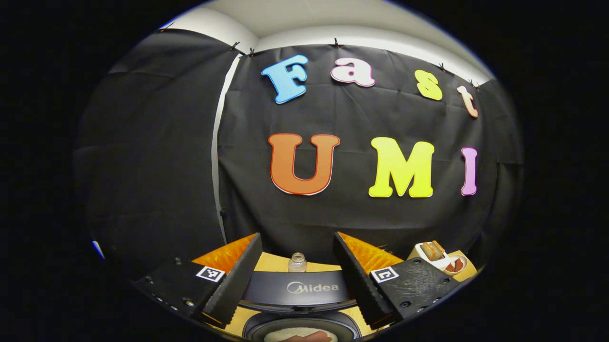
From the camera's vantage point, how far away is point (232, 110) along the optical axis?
64.2 cm

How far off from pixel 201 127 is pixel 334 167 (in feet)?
2.094

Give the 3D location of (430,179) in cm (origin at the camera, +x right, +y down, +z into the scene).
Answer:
(56.4, 3.6, 50.5)

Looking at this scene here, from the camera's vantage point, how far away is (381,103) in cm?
53.5

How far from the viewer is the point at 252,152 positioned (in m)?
0.647

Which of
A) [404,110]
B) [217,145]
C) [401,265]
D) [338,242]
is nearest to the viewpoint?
[401,265]

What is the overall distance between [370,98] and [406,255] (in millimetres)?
884

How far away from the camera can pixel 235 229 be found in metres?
0.689

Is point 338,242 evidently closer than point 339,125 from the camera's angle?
Yes

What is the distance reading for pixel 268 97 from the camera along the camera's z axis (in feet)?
2.096

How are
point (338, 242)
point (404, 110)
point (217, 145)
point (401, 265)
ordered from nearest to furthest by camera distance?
1. point (401, 265)
2. point (338, 242)
3. point (404, 110)
4. point (217, 145)

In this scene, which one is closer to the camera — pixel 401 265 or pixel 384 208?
pixel 401 265

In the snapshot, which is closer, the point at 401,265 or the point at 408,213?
the point at 401,265

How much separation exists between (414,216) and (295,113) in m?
0.746

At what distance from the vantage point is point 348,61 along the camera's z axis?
0.538 m

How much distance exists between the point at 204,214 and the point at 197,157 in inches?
12.38

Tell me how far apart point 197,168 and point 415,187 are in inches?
38.30

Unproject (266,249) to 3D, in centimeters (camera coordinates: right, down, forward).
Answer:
(-19.2, 44.5, 66.6)

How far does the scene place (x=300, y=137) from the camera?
61.3 cm

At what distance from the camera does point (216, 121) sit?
2.073ft

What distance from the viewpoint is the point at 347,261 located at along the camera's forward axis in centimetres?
9.3

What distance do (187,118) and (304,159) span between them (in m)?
0.577

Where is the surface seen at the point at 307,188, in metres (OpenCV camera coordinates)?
(0.014, 0.072, 0.612)
